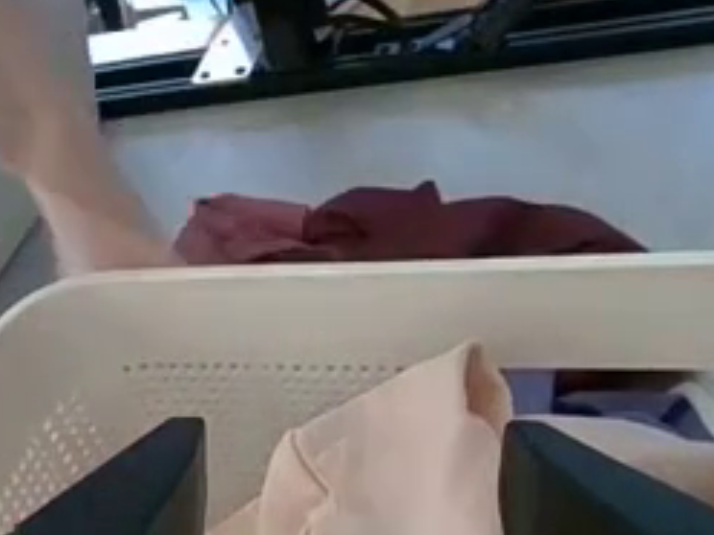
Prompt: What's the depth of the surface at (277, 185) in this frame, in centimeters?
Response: The depth is 63.7 cm.

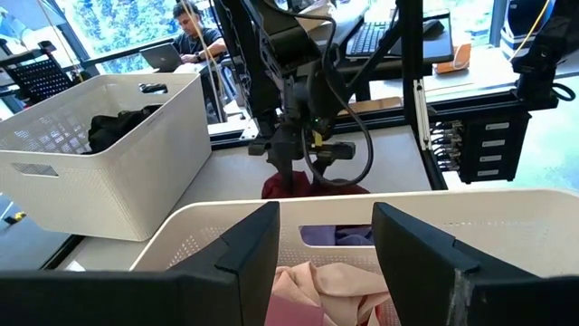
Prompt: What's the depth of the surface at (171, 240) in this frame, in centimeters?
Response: The depth is 24.7 cm.

